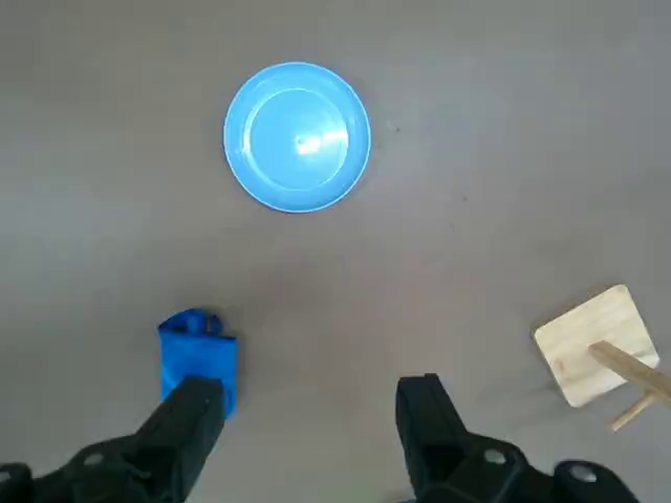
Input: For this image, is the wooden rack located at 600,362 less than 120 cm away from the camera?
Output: yes
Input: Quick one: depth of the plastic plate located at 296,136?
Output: The depth is 56.4 cm.
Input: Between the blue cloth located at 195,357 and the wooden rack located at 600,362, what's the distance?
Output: Around 61.2 cm.
